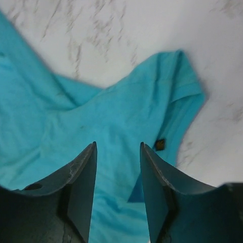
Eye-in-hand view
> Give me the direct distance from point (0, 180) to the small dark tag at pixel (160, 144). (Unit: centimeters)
30.7 centimeters.
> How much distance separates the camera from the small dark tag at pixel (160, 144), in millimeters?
291 millimeters.
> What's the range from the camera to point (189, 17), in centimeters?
28.9 centimeters.
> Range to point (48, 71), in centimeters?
33.6 centimeters.
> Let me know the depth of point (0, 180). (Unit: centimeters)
37.0 centimeters.
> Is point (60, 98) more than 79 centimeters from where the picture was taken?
No.
